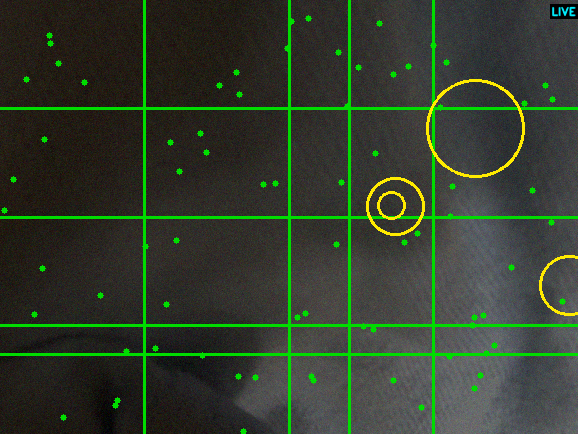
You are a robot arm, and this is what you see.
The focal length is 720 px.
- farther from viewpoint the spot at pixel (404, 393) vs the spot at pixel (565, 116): the spot at pixel (404, 393)
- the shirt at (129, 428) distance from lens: 8.3 centimeters
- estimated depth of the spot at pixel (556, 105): 8.0 centimeters
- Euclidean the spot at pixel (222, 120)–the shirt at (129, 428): 3.8 centimeters
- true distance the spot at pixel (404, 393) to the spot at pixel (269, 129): 4.5 centimeters
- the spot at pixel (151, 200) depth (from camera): 7.5 centimeters
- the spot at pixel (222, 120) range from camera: 7.3 centimeters
